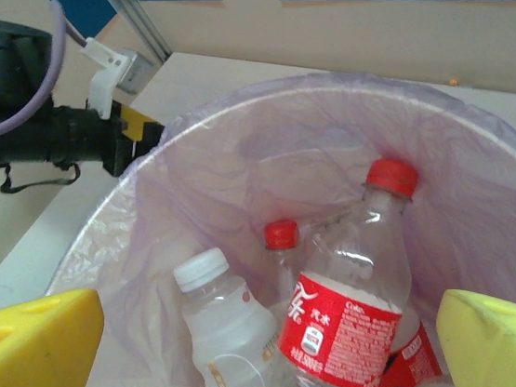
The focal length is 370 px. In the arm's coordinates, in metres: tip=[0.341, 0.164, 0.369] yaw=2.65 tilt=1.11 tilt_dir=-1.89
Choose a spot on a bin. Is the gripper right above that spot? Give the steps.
Bin: at (276, 104)
Where the gripper would land: (348, 372)
Gap right in the picture ≈ -0.017 m
Gap up in the picture ≈ 0.143 m
Picture right, in the arm's axes = (cos(yaw), sin(yaw)) = (cos(2.65), sin(2.65)) = (-0.882, 0.472)
Picture up, in the arm's axes = (-sin(yaw), cos(yaw)) = (-0.472, -0.882)
Move = gap right × picture right + gap up × picture up = -0.017 × (-0.882, 0.472) + 0.143 × (-0.472, -0.882) = (-0.053, -0.134) m
Goal = tip + move = (0.341, 0.164) + (-0.053, -0.134) = (0.288, 0.030) m
Distance to move = √((-0.053)² + (-0.134)²) = 0.144 m
Lined up (within 0.02 m)? 0.144 ≥ 0.02, so no
